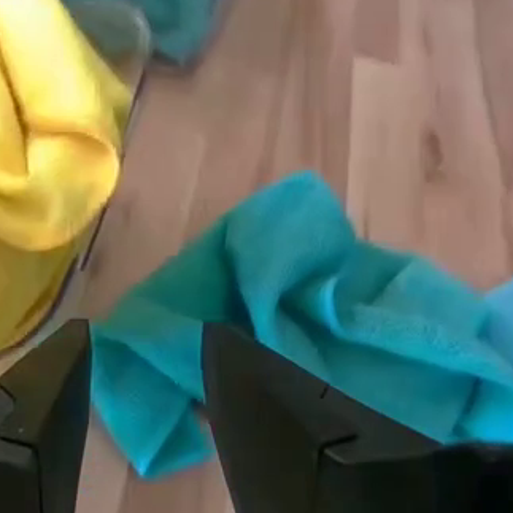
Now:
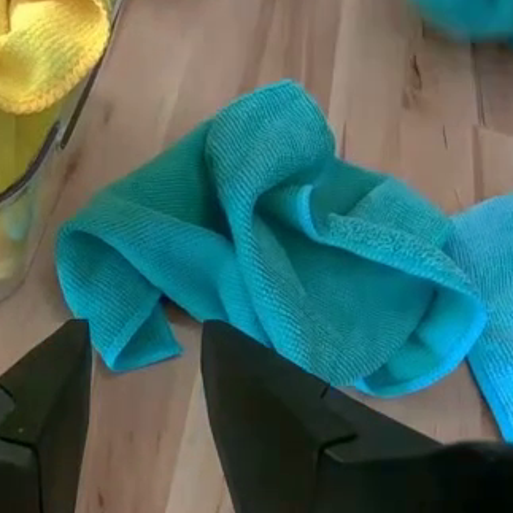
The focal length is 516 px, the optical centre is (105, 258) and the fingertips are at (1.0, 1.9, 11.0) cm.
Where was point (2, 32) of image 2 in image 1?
[21, 173]
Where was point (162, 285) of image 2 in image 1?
[190, 388]
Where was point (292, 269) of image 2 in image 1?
[325, 369]
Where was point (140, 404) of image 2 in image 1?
[174, 510]
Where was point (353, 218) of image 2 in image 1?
[380, 309]
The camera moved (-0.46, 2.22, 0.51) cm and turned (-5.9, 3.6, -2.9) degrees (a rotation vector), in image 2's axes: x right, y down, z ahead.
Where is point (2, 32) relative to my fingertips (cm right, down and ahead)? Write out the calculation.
Match in image 1: (21, 173)
Lens distortion: small
Corrected for the turn = (21, 173) rotated by (5.9, -3.6, 2.9) degrees = (-9, 111)
Shift in y = 111 - 32 = 79 px
Pixels from centre = 111 - 258 = -147 px
Depth = (focal length * move down - pixels from centre * move ahead) / shift = (516 * 2.22 - (-147) * 0.51) / 79 = (1145.52 - (-74.97)) / 79 = 1220.49 / 79 = 15.4 cm
Right of the camera = (x - centre x) * depth / focal length = (2 - 105) * 15.4 / 516 = -3.1 cm
Down from the camera = (y - centre y) * depth / focal length = (32 - 258) * 15.4 / 516 = -6.7 cm
From the fingertips = (right, down, depth) - fingertips = (-3.1, -6.7, 15.4) - (1.0, 1.9, 11.0) = (-4.1, -8.6, 4.4) cm
Between the fingers? no
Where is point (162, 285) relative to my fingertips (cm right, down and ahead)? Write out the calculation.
Match in image 1: (190, 388)
Lens distortion: small
Corrected for the turn = (190, 388) rotated by (5.9, -3.6, 2.9) degrees = (150, 335)
Shift in y = 335 - 285 = 50 px
Pixels from centre = 335 - 258 = 77 px
Depth = (focal length * move down - pixels from centre * move ahead) / shift = (516 * 2.22 - 77 * 0.51) / 50 = (1145.52 - 39.27) / 50 = 1106.25 / 50 = 22.1 cm
Right of the camera = (x - centre x) * depth / focal length = (162 - 105) * 22.1 / 516 = 2.4 cm
Down from the camera = (y - centre y) * depth / focal length = (285 - 258) * 22.1 / 516 = 1.2 cm
From the fingertips = (right, down, depth) - fingertips = (2.4, 1.2, 22.1) - (1.0, 1.9, 11.0) = (1.4, -0.7, 11.1) cm
Between the fingers? no
